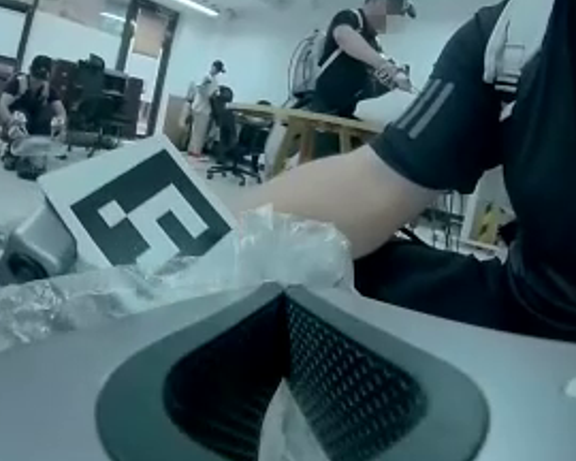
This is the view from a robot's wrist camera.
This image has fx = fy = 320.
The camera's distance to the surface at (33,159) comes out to 194 centimetres.
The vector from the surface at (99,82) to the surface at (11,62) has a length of 149 centimetres.
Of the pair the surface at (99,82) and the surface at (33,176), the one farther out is the surface at (99,82).
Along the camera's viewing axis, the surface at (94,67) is 313 centimetres out.
